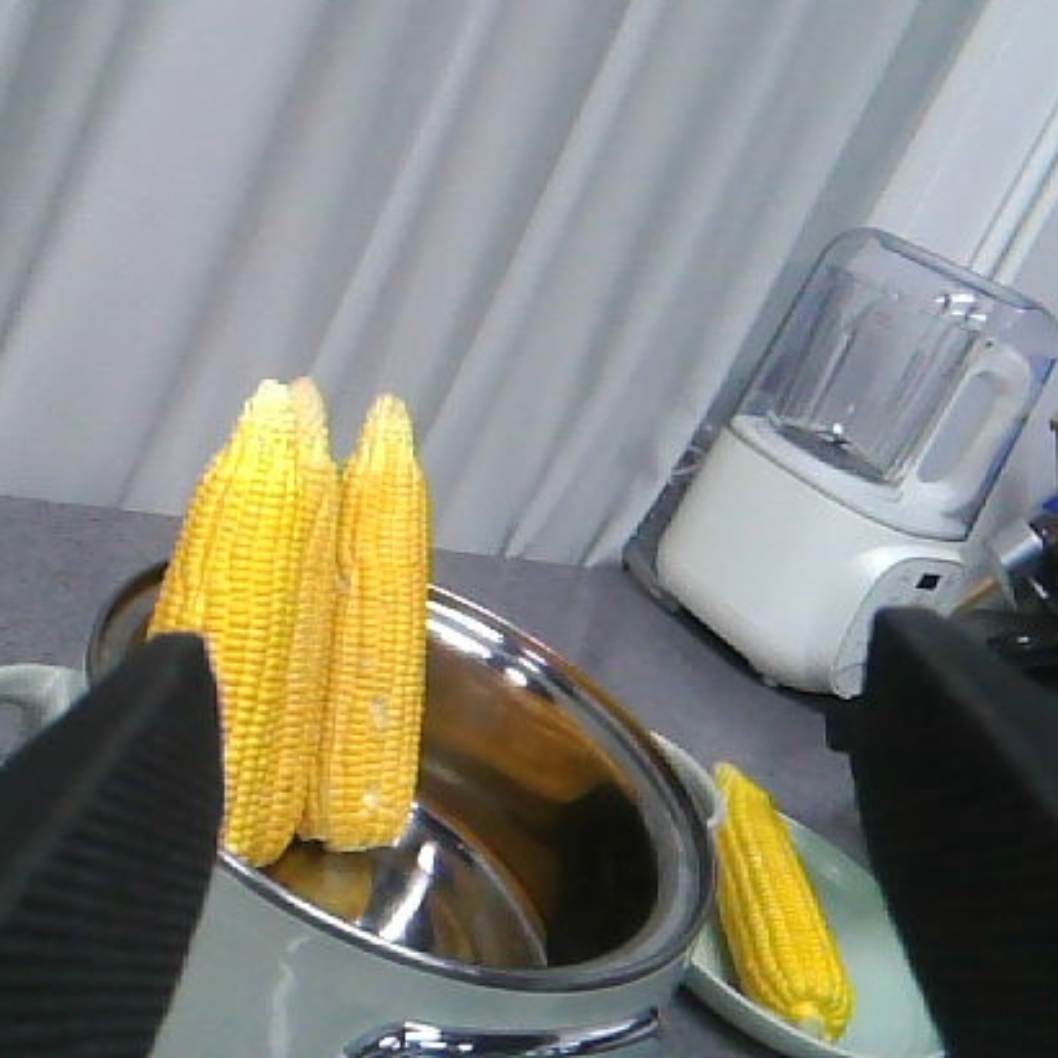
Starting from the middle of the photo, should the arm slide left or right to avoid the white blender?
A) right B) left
B)
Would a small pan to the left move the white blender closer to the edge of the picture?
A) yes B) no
A)
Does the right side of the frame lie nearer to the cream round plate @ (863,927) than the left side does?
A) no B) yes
B)
